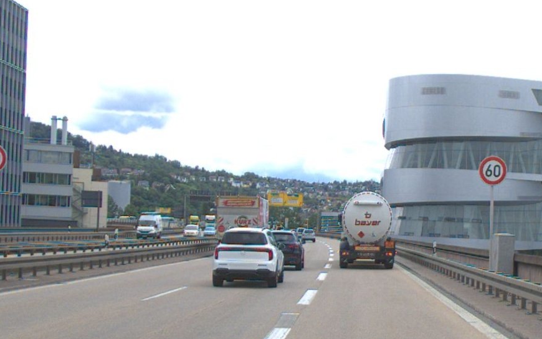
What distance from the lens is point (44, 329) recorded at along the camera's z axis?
16292 mm

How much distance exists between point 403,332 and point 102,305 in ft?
26.9

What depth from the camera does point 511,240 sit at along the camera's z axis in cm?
2736

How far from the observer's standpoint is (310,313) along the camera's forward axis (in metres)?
20.5

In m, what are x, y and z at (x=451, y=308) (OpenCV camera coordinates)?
(4.08, 2.98, 22.44)

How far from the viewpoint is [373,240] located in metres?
44.9

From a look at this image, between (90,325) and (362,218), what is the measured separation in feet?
93.9

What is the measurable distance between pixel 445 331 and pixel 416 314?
338cm

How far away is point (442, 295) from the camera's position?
87.7 feet

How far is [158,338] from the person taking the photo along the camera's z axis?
15.1 m

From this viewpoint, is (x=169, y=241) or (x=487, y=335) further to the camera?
(x=169, y=241)

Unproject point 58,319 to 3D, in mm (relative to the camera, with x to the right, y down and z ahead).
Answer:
(-3783, 2577, 18487)

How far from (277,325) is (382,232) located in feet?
91.5

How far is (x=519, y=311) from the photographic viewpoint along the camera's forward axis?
2010 cm

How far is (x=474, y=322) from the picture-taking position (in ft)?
60.5

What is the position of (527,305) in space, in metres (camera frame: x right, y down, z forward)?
(5.43, 2.74, 20.85)

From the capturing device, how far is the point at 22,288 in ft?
89.5

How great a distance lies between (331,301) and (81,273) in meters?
13.7

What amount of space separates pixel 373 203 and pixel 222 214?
55.4 feet
